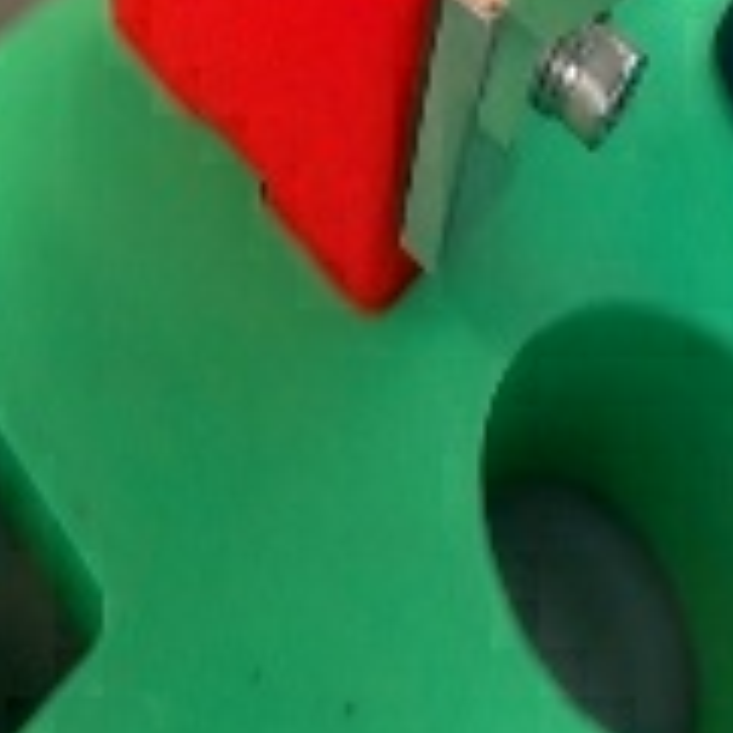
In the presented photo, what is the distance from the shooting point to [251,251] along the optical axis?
14.7 cm

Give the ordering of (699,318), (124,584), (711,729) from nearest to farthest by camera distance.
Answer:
(124,584)
(699,318)
(711,729)

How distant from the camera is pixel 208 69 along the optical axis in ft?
0.469

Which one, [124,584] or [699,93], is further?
[699,93]

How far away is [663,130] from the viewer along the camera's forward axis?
0.545 ft

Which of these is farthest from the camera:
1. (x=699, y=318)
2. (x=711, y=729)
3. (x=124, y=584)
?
(x=711, y=729)

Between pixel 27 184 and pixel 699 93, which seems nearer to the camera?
pixel 27 184

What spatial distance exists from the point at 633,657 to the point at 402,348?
0.071m

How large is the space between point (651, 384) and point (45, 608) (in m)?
0.110

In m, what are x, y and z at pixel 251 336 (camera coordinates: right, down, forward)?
(-0.017, -0.003, 0.142)

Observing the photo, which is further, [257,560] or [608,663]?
[608,663]

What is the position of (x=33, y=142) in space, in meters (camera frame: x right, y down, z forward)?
(-0.055, -0.027, 0.149)

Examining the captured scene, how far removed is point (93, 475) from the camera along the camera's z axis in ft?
0.427

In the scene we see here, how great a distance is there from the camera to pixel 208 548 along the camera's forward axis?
5.10 inches

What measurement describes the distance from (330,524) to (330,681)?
1.6 centimetres

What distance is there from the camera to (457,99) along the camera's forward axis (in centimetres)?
11.4

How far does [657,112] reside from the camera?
0.550 ft

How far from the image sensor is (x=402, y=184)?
0.423 feet

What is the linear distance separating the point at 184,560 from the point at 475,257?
5.8cm

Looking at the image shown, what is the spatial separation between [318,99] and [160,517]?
0.158 ft

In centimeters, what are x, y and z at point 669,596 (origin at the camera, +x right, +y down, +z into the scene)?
(5.5, 3.1, 19.0)

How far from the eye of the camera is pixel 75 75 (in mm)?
154
